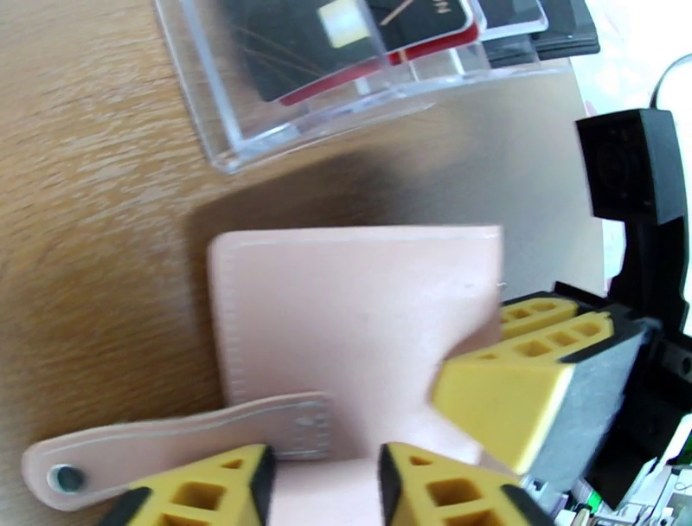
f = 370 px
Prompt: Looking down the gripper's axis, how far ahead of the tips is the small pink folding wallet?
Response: Around 14 millimeters forward.

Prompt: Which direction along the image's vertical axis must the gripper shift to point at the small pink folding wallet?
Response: Go up.

